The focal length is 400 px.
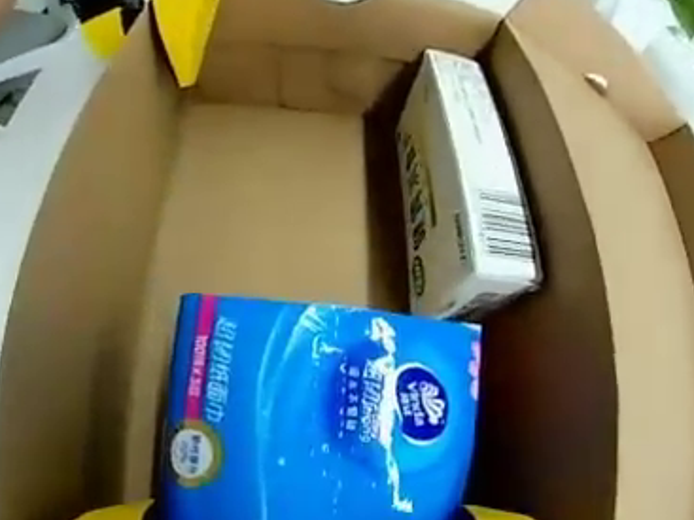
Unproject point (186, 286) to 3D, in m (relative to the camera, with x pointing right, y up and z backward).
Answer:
(-0.070, -0.010, -0.166)

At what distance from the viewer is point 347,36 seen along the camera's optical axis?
17.2 cm

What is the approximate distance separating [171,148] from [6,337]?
0.137 metres

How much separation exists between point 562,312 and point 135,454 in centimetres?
16.8

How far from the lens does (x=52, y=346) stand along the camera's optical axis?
0.085 meters

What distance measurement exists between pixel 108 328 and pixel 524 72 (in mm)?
194

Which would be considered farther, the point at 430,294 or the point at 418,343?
the point at 430,294

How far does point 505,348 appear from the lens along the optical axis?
141 millimetres

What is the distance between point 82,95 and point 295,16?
16.0 cm

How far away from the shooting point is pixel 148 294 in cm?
15.9

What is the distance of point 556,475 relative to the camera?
98 millimetres

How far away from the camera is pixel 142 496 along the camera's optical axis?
12.3 cm

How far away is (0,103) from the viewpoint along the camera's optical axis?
30.5 cm

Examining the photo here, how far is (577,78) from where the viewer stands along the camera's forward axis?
0.172 m

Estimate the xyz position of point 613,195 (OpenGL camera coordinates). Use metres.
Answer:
(0.103, 0.029, -0.128)

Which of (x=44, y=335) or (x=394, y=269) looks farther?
(x=394, y=269)

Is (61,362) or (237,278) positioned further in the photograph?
(237,278)
